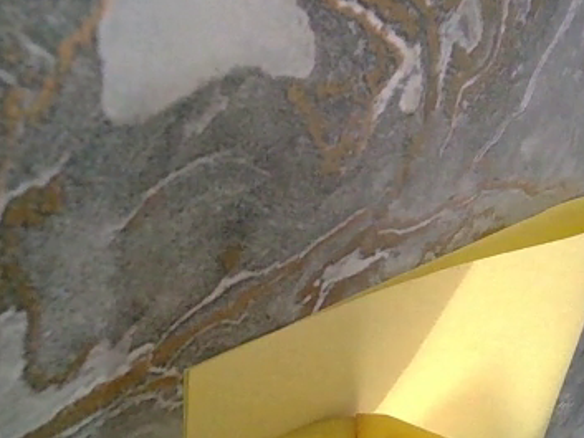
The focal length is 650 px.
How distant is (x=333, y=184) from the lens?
0.071 m

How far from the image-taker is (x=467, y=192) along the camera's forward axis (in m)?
0.091

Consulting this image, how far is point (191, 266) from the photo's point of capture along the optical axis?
6.2 centimetres

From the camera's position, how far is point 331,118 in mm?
67

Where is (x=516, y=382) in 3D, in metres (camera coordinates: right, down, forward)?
(0.048, 0.035, 0.135)

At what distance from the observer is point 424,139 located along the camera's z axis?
0.261 feet

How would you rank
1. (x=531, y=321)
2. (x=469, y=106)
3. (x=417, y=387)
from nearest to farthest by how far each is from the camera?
(x=469, y=106), (x=417, y=387), (x=531, y=321)

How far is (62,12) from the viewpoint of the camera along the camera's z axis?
0.150ft

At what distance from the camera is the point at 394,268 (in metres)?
0.086

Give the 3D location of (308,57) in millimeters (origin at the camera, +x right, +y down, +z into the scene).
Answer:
(2, -16, 62)

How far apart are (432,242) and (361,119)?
27 mm

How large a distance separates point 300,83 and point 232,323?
26 millimetres

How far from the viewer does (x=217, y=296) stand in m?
0.066

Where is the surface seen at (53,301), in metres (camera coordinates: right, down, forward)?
(-0.019, 0.007, 0.054)

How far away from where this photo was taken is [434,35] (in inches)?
2.88

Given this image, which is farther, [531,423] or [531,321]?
[531,423]

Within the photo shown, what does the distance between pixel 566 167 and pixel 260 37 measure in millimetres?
75

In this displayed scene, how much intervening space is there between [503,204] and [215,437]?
0.185 ft

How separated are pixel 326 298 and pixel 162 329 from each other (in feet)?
0.074

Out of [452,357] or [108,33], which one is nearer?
[108,33]

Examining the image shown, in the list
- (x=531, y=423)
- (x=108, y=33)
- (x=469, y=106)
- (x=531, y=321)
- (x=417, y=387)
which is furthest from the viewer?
(x=531, y=423)

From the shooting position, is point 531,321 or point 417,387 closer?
point 417,387

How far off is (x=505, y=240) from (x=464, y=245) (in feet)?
0.042
